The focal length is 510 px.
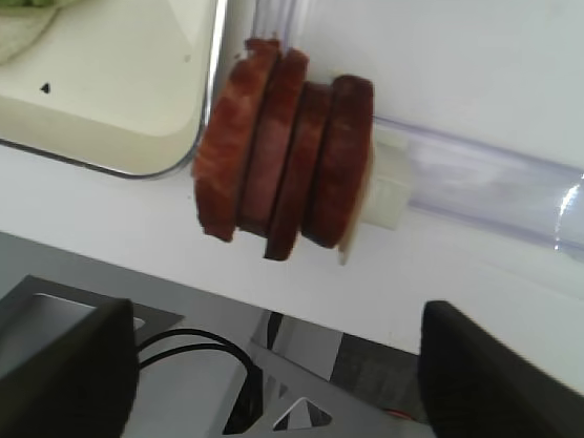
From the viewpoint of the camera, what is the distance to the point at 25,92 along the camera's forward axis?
215 mm

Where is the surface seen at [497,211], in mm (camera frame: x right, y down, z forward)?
(84, -3, 213)

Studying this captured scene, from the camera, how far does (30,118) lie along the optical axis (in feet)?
0.697

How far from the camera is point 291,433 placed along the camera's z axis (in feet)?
1.089

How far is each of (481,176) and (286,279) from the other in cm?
9.7

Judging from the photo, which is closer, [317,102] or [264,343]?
[317,102]

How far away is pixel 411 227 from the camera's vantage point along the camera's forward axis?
222 millimetres

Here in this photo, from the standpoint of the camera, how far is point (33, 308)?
460mm

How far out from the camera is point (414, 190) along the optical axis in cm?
21.4

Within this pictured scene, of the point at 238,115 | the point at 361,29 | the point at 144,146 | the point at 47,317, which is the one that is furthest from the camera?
the point at 47,317

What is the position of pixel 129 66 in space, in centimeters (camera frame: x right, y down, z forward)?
(-6.6, -6.2, 20.5)

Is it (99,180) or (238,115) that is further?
(99,180)

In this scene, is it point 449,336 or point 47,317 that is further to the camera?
point 47,317

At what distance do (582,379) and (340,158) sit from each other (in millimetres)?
176

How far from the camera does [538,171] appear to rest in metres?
0.204

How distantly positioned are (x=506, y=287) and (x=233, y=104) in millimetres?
154

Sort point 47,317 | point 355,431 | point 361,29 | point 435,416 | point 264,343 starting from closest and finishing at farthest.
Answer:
point 435,416 < point 361,29 < point 355,431 < point 47,317 < point 264,343

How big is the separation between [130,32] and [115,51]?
11 mm

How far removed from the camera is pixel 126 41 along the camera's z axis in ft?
0.658

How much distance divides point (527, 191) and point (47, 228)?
8.49 inches

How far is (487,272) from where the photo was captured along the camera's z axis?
0.227 metres

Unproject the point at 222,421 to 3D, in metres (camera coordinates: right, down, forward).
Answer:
(-0.056, 0.162, 0.419)

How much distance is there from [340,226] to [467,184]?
0.075 m
